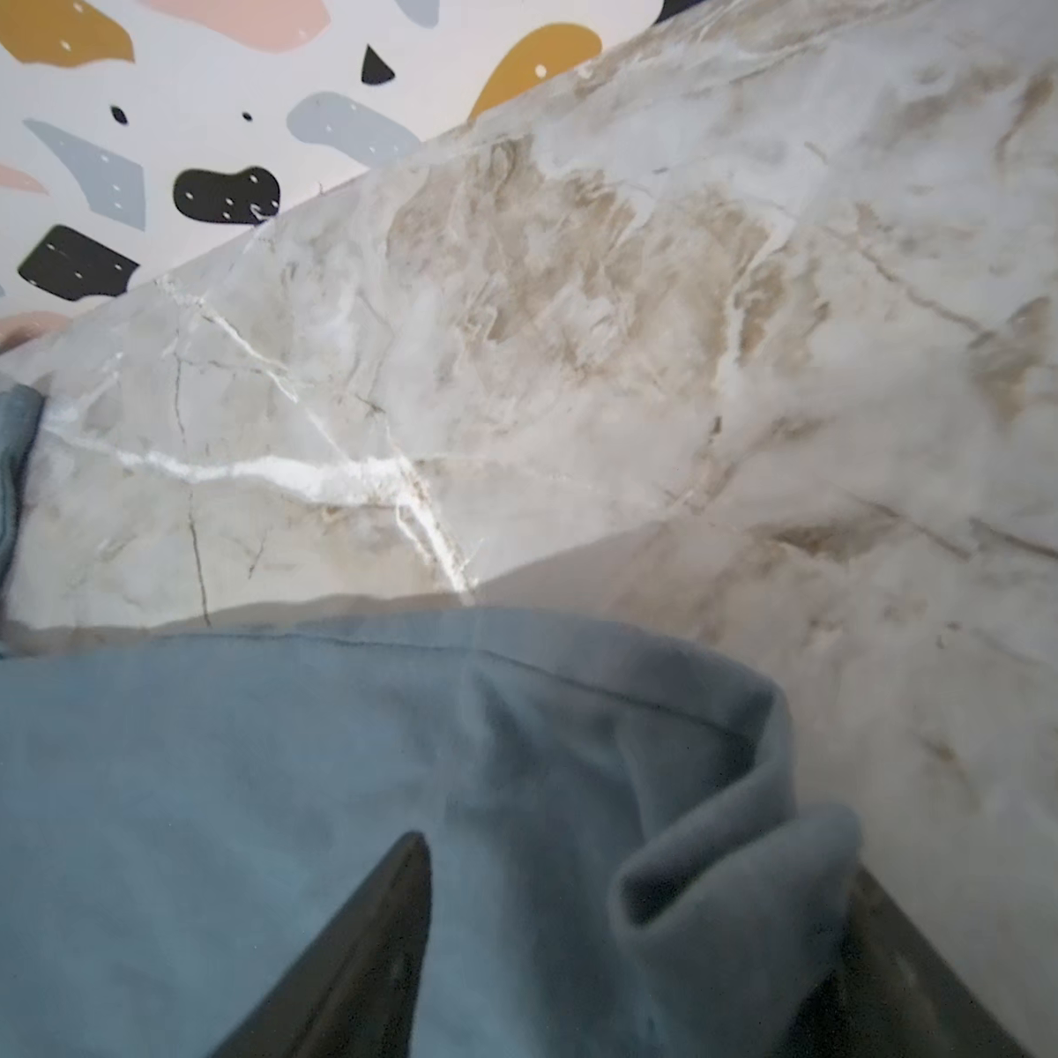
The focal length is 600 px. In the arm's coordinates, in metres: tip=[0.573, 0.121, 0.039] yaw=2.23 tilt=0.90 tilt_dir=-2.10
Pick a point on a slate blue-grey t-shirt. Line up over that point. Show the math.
Slate blue-grey t-shirt: pixel (80, 839)
Spot straight below the gripper: (644, 850)
Offset right in the picture ≈ -0.173 m
Offset up in the picture ≈ -0.005 m
Picture right, in the arm's axes = (cos(yaw), sin(yaw)) = (cos(2.23), sin(2.23)) = (-0.612, 0.790)
Picture up, in the arm's axes = (-sin(yaw), cos(yaw)) = (-0.790, -0.612)
Move = offset right × picture right + offset up × picture up = -0.173 × (-0.612, 0.790) + (-0.005) × (-0.790, -0.612) = (0.110, -0.134) m
Goal = tip + move = (0.573, 0.121) + (0.110, -0.134) = (0.683, -0.013) m
Distance to move = √(0.110² + (-0.134)²) = 0.173 m
Already lined up (within 0.02 m)? 0.173 ≥ 0.02, so no
